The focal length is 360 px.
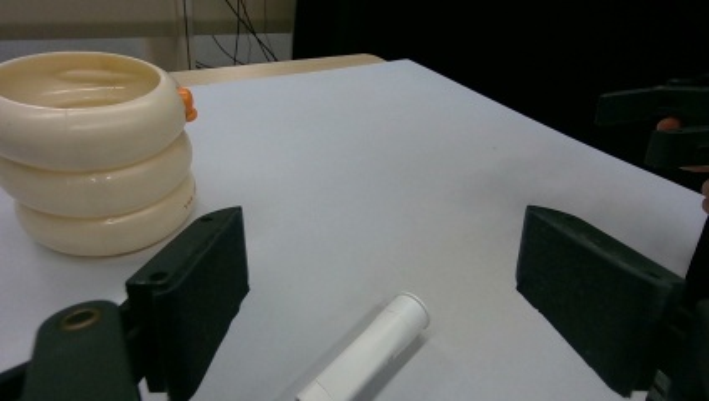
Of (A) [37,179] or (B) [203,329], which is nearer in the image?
(B) [203,329]

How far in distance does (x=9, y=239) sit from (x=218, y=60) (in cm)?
208.7

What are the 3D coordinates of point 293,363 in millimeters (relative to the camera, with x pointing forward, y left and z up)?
(215, 36, -97)

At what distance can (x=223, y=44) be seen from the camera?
79.62 inches

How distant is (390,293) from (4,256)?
10.21 inches

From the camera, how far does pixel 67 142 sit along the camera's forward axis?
0.593ft

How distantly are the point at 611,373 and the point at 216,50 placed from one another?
232.2 cm

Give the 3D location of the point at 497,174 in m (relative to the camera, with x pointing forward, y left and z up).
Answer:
(0.412, -0.162, 0.030)

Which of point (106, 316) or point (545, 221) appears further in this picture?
point (545, 221)

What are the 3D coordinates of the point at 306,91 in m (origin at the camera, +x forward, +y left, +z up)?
(0.505, 0.067, 0.153)

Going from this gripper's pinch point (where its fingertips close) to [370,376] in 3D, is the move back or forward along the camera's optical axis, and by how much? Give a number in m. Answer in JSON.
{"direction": "forward", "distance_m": 0.089}

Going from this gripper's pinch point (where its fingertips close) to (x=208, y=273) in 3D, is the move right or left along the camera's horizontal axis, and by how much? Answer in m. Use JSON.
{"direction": "left", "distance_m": 0.040}

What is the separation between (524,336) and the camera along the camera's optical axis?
0.252 m

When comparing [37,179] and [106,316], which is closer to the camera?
[106,316]

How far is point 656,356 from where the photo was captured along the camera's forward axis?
6.7 cm

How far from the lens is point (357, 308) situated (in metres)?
0.249

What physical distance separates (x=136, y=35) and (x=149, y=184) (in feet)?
5.516

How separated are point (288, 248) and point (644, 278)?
0.241 m

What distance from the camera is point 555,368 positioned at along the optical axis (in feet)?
0.776

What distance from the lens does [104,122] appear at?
0.609ft

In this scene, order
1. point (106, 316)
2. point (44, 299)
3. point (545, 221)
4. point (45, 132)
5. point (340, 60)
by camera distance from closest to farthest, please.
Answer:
point (106, 316), point (545, 221), point (45, 132), point (44, 299), point (340, 60)

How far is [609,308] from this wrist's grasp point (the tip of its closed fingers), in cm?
6.0

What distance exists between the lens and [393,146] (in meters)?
0.422

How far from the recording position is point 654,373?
6.8 cm

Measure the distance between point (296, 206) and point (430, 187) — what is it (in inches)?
5.52

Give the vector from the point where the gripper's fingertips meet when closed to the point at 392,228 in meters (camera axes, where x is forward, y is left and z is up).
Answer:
(0.208, -0.024, -0.017)

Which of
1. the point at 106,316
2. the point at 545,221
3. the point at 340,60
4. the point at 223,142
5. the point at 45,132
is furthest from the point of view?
the point at 340,60
